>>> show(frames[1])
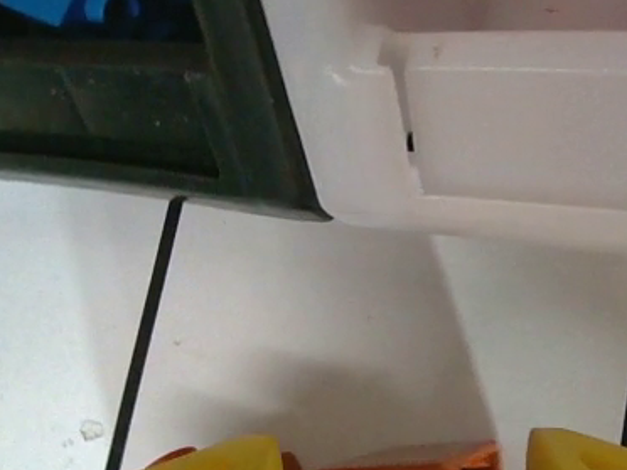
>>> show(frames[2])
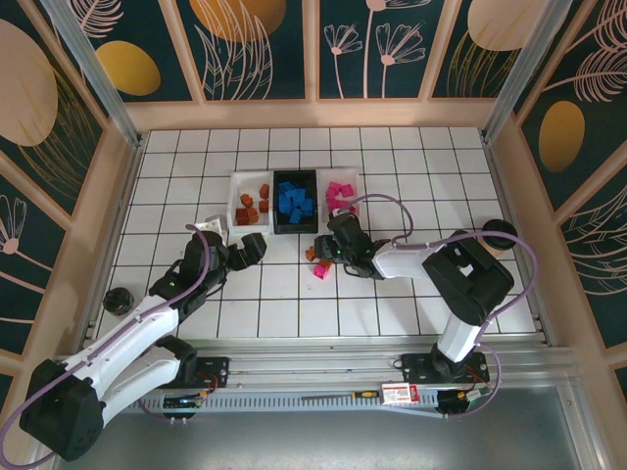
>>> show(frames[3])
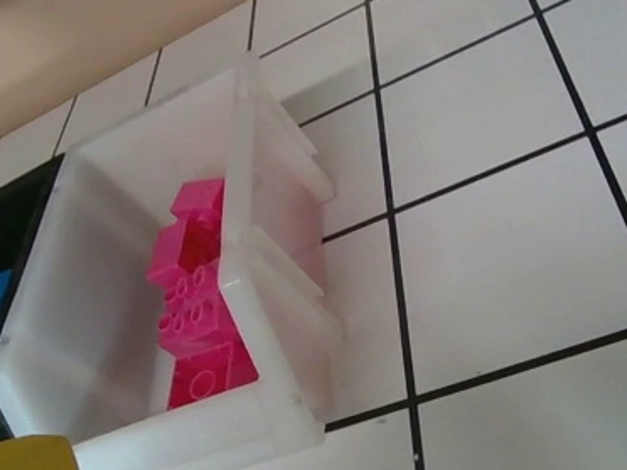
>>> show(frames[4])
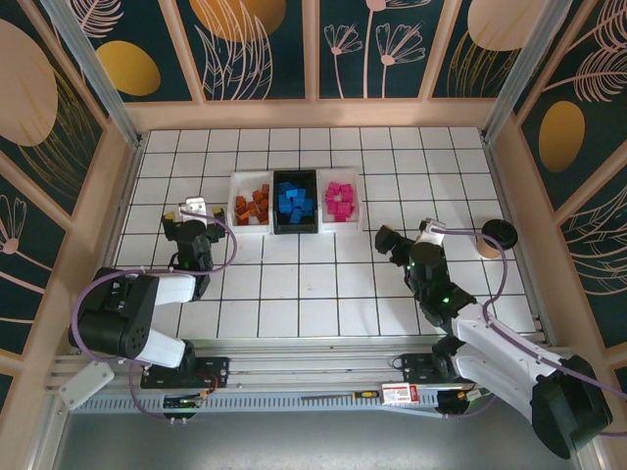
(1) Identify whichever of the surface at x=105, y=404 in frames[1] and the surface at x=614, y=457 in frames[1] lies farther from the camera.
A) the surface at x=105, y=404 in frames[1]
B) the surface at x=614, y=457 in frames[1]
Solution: A
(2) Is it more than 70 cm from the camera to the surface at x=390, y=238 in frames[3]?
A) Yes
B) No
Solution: B
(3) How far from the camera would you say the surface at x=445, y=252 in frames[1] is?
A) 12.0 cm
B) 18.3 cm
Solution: A
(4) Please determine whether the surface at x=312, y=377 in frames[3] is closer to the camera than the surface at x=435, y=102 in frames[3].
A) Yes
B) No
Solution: A
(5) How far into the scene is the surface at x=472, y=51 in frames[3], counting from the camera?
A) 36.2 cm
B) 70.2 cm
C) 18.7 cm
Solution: A
